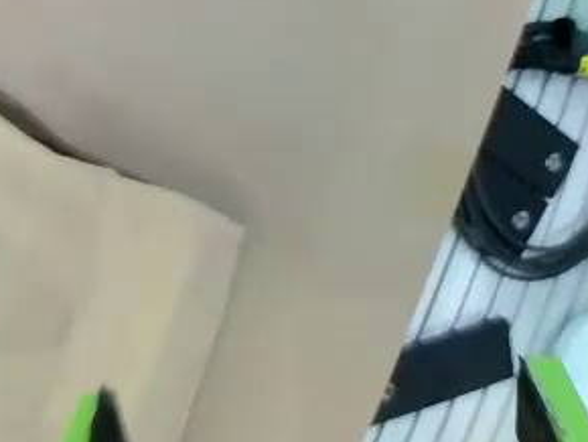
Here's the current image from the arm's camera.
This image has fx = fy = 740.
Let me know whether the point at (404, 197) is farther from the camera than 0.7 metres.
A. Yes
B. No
B
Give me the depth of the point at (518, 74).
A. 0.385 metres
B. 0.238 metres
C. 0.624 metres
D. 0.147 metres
C
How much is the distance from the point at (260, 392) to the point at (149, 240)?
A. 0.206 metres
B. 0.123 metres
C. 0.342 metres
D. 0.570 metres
B
